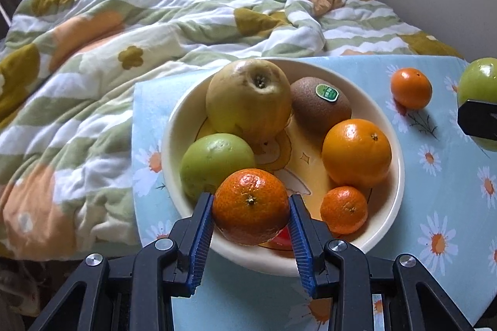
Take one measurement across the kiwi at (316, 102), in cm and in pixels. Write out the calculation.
Actual span ≈ 4.8 cm
Edges: (295, 119), (337, 88)
Apparent span = √((337 − 295)² + (119 − 88)²) = 52 px
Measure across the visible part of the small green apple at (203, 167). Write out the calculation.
Actual span ≈ 5.0 cm
Edges: (181, 182), (245, 141)
Apparent span = √((245 − 181)² + (182 − 141)²) = 76 px
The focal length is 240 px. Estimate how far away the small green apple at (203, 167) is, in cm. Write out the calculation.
Distance = focal length × actual span / apparent span = 240 × 5.0 / 76 = 15.8 cm
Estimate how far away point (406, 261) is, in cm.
6.1
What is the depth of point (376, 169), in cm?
15.8
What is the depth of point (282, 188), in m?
0.109
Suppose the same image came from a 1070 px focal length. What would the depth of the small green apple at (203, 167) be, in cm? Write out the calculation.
Distance = focal length × actual span / apparent span = 1070 × 5.0 / 76 = 70.4 cm
